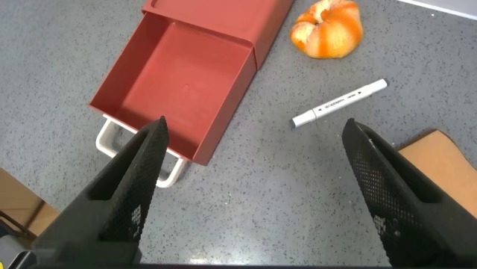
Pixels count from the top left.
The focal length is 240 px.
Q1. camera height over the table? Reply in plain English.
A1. It's 35.1 centimeters up.

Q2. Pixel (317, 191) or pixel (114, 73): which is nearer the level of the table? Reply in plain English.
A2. Pixel (317, 191) is lower.

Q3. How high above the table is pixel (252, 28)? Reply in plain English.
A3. Its height is 7.8 centimeters.

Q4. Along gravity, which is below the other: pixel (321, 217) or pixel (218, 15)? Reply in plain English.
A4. It's pixel (321, 217).

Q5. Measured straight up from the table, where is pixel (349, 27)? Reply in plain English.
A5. Its height is 4.4 centimeters.

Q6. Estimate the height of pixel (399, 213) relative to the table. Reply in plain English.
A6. Its height is 25.7 centimeters.

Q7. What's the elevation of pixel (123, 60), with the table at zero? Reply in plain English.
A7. It's 5.4 centimeters up.

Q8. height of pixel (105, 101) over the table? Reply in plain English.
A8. It's 3.9 centimeters up.

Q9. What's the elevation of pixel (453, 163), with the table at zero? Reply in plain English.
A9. It's 2.0 centimeters up.

